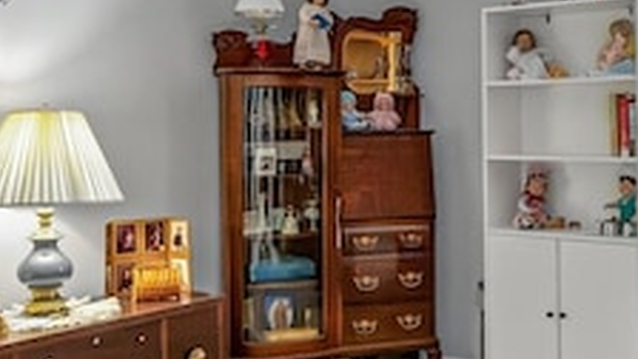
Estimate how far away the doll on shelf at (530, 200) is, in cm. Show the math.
Edges: (534, 165), (533, 229)
True size: about 29.8 cm
Size in pixels = sqrt((534 - 533)^2 + (229 - 165)^2) = 64 px
Focal length: about 890 px
Depth = focal length * true size / size in pixels = 890 * 29.8 / 64 = 414.4 cm
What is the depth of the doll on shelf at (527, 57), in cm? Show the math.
Edges: (527, 27), (527, 81)
True size: about 24.6 cm
Size in pixels = 81 - 27 = 54 px
Depth = focal length * true size / size in pixels = 890 * 24.6 / 54 = 405.4 cm
